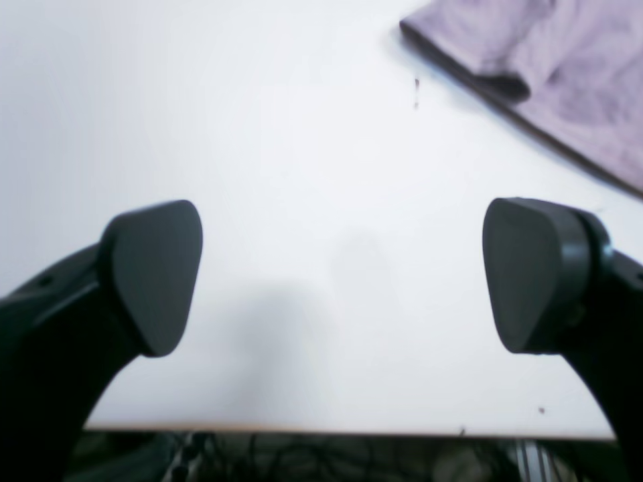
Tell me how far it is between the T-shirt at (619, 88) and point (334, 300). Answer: Close to 7.9 inches.
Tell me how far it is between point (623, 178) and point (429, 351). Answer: Close to 5.4 inches.
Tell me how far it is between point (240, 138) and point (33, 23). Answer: Close to 9.5 inches.
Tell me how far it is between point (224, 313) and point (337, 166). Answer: Close to 4.3 inches.
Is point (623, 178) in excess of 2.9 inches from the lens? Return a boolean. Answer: true
